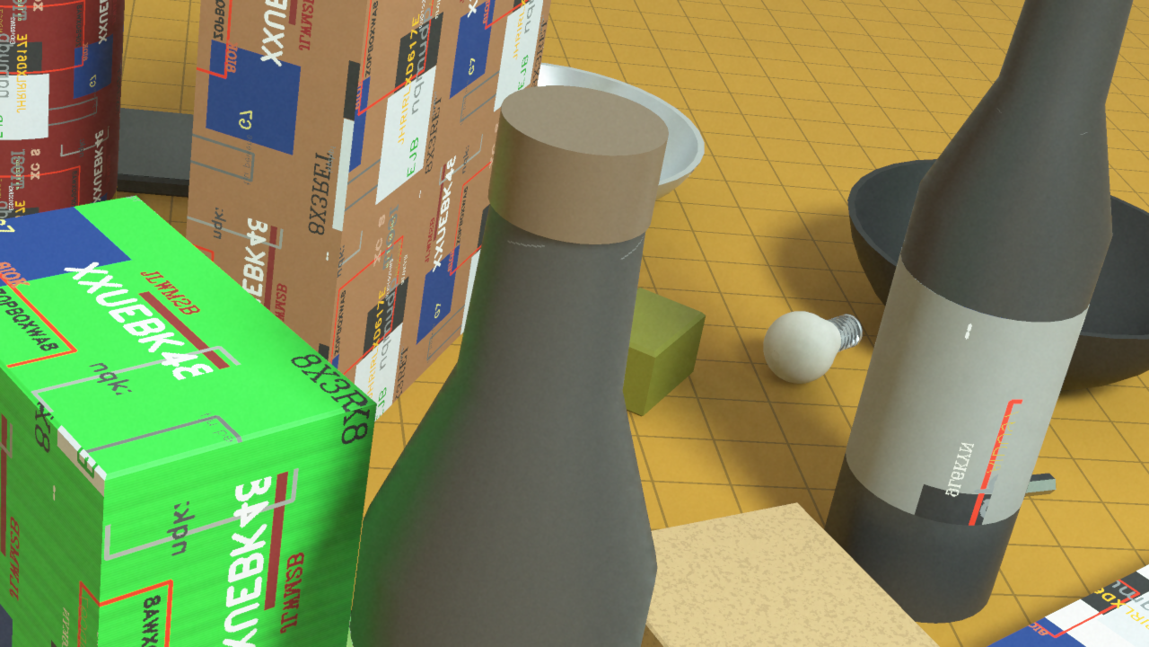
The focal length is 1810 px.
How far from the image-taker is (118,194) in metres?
0.771

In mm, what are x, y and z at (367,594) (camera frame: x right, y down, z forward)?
(-40, 53, 353)

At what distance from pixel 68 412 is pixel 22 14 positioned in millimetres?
293

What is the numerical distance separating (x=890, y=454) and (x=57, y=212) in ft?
0.909

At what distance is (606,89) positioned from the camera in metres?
0.889

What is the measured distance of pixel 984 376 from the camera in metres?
0.551

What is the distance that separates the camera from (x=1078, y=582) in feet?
2.071

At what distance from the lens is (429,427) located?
1.132 ft

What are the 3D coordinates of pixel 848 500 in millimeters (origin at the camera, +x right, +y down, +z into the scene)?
(90, 58, 597)

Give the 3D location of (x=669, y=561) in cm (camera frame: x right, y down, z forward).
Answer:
(2.9, 7.3, 55.8)

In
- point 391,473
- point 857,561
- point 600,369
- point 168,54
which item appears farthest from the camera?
point 168,54

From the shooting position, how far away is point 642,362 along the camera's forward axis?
670 millimetres

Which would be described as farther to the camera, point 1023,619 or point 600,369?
point 1023,619

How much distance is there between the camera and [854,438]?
0.595 metres

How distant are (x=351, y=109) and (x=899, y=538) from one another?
8.72 inches

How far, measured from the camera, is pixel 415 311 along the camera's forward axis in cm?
65.2

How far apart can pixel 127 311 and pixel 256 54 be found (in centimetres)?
17.6

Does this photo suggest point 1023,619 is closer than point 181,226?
Yes

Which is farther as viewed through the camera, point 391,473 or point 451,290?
point 451,290

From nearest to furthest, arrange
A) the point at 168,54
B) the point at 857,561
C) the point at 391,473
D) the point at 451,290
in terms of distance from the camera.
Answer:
the point at 391,473
the point at 857,561
the point at 451,290
the point at 168,54

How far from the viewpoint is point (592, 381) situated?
1.084ft

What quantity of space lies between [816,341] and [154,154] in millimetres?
302

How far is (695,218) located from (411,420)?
237mm
